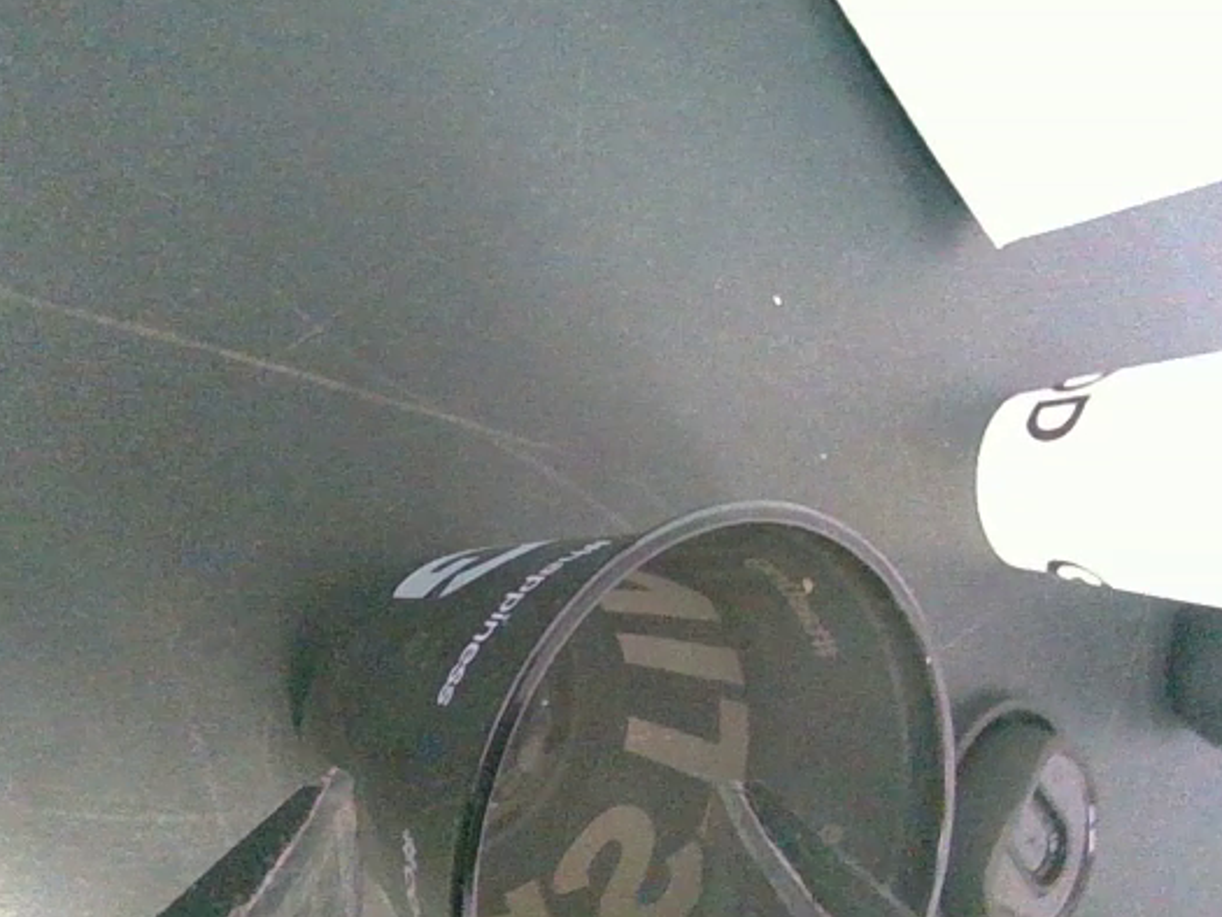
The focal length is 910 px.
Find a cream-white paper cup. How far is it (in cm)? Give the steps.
Location: (1118, 478)
Edge pixels: (1118, 371), (1118, 587)
Apparent size = 587 - 371 = 216 px
Real size ≈ 6.6 cm
Depth = focal length * real size / apparent size = 910 * 6.6 / 216 = 27.8 cm
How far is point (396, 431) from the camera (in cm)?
19.3
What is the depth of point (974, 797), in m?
0.28
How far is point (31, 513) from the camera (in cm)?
15.7
